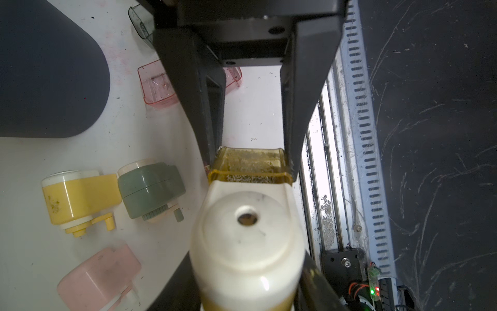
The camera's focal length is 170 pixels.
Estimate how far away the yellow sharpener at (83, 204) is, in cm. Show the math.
Physical size ≈ 7.7 cm
Edge pixels: (76, 170), (88, 226)
Size in pixels = √((88 - 76)² + (226 - 170)²) = 57 px
Depth = focal length · physical size / size in pixels = 170 · 7.7 / 57 = 23.0 cm
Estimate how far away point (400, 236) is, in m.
0.28
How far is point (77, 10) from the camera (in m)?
0.31
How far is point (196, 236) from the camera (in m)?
0.06
